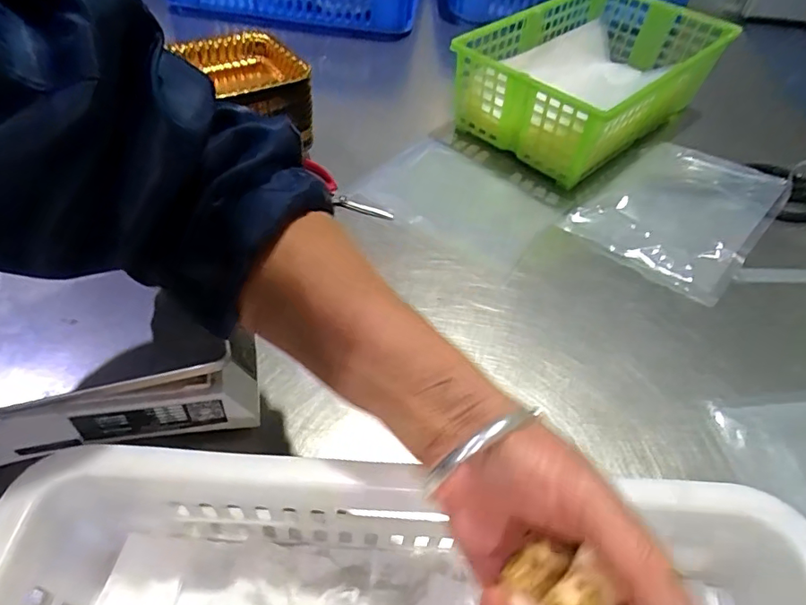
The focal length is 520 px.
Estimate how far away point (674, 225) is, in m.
0.58
